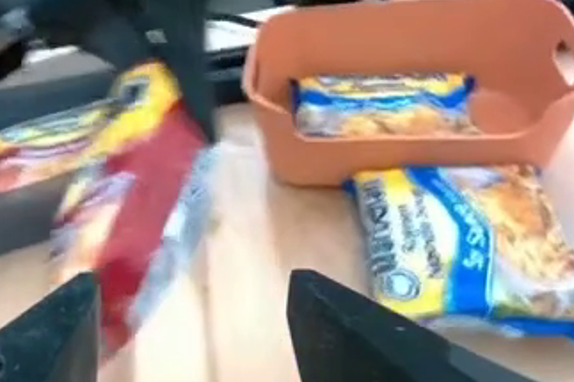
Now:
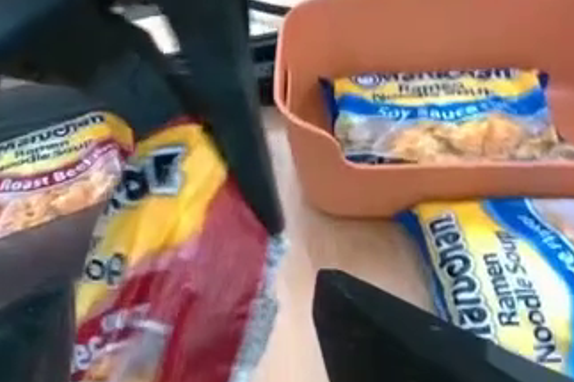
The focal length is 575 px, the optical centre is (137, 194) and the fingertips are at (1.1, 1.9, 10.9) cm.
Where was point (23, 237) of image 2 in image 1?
[42, 187]
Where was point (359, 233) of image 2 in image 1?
[311, 198]
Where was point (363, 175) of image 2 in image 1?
[312, 146]
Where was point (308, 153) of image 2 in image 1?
[272, 132]
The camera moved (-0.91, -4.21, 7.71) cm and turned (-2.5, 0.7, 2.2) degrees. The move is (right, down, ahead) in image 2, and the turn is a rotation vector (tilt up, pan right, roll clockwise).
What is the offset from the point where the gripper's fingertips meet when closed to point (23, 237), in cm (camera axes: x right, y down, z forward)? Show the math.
In image 1: (42, 187)
Lens distortion: small
Corrected for the turn = (42, 187) rotated by (2.5, -0.7, -2.2) degrees = (34, 166)
Disparity in y = 166 - 237 = -71 px
Pixels from centre = 166 - 194 = -28 px
Depth = (focal length * move down - pixels from centre * move ahead) / disparity = (575 * (-4.21) - (-28) * 7.71) / (-71) = (-2420.75 - (-215.88)) / (-71) = -2204.87 / (-71) = 31.1 cm
Right of the camera = (x - centre x) * depth / focal length = (23 - 137) * 31.1 / 575 = -6.2 cm
Down from the camera = (y - centre y) * depth / focal length = (237 - 194) * 31.1 / 575 = 2.3 cm
Offset = (right, down, depth) - fingertips = (-6.2, 2.3, 31.1) - (1.1, 1.9, 10.9) = (-7.3, 0.4, 20.2) cm
Would closing now pinch that exact spot? no
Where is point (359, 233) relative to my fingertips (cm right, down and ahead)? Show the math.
In image 1: (311, 198)
Lens distortion: small
Corrected for the turn = (311, 198) rotated by (2.5, -0.7, -2.2) degrees = (303, 166)
Disparity in y = 166 - 233 = -67 px
Pixels from centre = 166 - 194 = -28 px
Depth = (focal length * move down - pixels from centre * move ahead) / disparity = (575 * (-4.21) - (-28) * 7.71) / (-67) = (-2420.75 - (-215.88)) / (-67) = -2204.87 / (-67) = 32.9 cm
Right of the camera = (x - centre x) * depth / focal length = (359 - 137) * 32.9 / 575 = 12.7 cm
Down from the camera = (y - centre y) * depth / focal length = (233 - 194) * 32.9 / 575 = 2.2 cm
Offset = (right, down, depth) - fingertips = (12.7, 2.2, 32.9) - (1.1, 1.9, 10.9) = (11.6, 0.3, 22.0) cm
Would closing now pinch that exact spot? no
